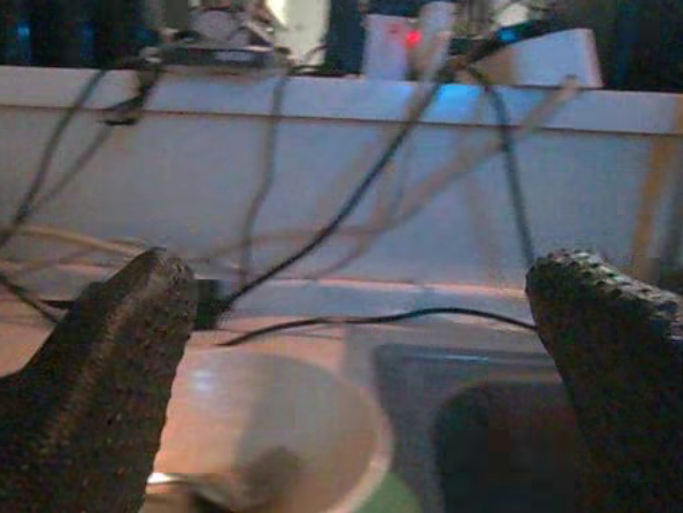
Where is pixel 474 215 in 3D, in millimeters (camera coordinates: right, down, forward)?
(123, -38, 509)

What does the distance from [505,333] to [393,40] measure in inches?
11.77

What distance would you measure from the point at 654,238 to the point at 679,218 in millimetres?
35

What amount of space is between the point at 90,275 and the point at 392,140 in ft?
1.051

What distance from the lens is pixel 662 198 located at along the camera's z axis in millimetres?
493

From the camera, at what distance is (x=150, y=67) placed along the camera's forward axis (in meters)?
0.441

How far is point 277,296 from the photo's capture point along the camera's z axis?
53.3 centimetres

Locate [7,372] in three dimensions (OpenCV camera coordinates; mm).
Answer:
(-262, 91, 416)

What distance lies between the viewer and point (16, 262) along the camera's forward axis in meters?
0.529

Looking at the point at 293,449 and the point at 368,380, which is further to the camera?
the point at 368,380

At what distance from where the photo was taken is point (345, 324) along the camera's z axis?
0.525 meters

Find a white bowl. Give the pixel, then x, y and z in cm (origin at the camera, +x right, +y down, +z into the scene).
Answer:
(250, 451), at (-5.2, 11.0, 30.6)

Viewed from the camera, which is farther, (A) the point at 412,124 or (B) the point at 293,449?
(A) the point at 412,124

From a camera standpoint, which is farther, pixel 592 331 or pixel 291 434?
pixel 291 434

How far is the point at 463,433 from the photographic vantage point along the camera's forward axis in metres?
0.445

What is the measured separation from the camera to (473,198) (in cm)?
50.3

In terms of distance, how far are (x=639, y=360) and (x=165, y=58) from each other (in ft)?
1.440

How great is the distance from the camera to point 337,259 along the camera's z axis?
53.2cm
